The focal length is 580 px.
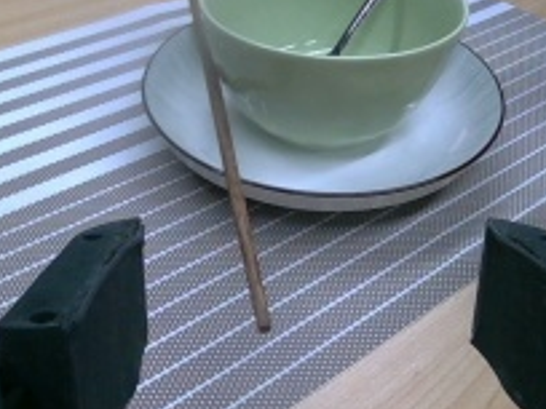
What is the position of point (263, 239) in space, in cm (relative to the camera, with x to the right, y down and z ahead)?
(-0.5, 1.9, 31.1)

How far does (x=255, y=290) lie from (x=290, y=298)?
0.018 metres

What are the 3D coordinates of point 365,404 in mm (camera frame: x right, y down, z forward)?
(39, 85, 242)

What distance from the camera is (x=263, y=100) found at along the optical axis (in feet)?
1.048

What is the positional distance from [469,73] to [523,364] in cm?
32.5

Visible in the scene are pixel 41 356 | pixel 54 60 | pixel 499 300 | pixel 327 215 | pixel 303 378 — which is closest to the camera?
pixel 41 356

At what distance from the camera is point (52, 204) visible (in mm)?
296

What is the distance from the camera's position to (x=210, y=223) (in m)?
0.317

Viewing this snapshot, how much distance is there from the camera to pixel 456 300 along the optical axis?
11.90 inches

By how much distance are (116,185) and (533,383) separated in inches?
10.89

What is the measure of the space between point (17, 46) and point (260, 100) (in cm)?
22.1

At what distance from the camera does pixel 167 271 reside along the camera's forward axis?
11.01 inches

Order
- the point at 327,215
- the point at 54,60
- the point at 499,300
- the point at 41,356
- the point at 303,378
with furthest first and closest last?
the point at 54,60 > the point at 327,215 > the point at 303,378 > the point at 499,300 > the point at 41,356

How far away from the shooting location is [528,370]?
8.3cm

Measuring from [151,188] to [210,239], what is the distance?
0.053 meters

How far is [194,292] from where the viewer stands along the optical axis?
0.895 feet

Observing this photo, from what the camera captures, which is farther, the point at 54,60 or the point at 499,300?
the point at 54,60

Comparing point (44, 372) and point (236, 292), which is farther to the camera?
point (236, 292)

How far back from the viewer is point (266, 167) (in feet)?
1.088

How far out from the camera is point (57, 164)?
326 mm

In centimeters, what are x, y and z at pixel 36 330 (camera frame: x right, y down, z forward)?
(-2.8, 1.5, 6.7)

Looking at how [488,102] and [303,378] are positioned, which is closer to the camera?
[303,378]

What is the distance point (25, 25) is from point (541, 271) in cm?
47.0
